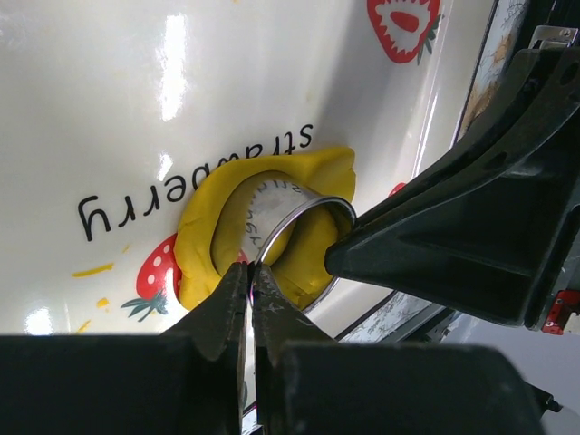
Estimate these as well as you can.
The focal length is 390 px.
Relative to the jaws, the side-to-side position of the dough @ (202, 249) is 0.7 inches to the left.
The dough @ (202, 249) sits 6.3 inches from the camera.
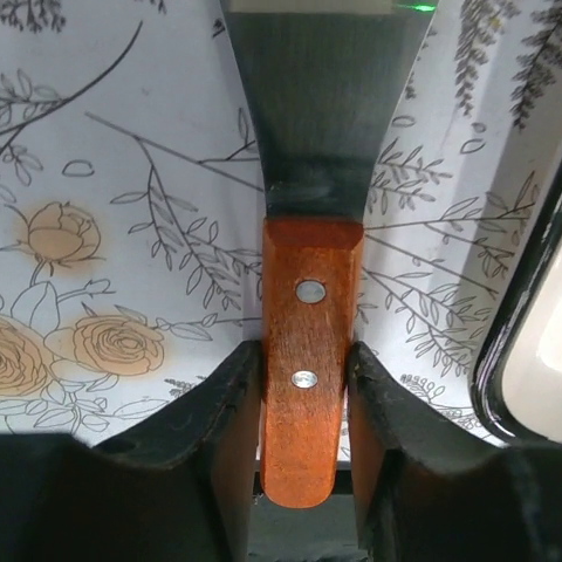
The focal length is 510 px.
Relative to the jaws, the side-to-side position of the spatula @ (312, 269) is 0.1 inches to the right.
The spatula @ (312, 269) sits 4.5 inches from the camera.
